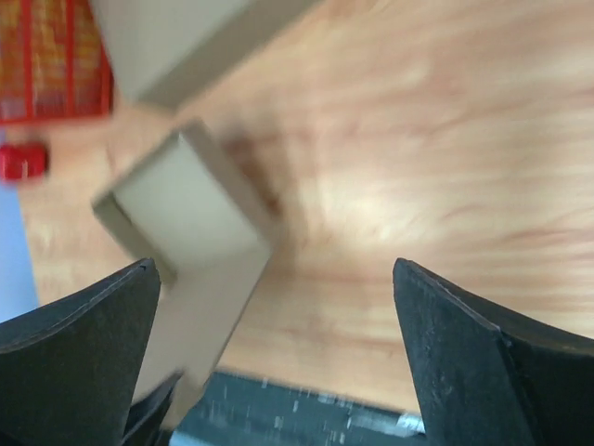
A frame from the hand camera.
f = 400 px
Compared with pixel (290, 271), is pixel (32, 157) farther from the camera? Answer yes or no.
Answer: Yes.
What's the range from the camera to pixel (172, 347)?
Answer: Roughly 35.4 centimeters.
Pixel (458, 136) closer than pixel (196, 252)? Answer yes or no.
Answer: Yes.
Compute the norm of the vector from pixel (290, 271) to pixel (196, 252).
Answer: Roughly 11.3 centimeters.
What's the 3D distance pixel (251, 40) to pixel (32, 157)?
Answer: Roughly 45.4 centimeters.
